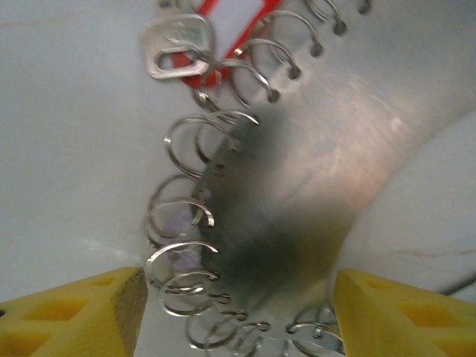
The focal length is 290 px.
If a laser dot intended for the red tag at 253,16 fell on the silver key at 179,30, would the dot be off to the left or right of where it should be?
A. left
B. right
A
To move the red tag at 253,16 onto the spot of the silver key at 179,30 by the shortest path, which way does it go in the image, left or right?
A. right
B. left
B
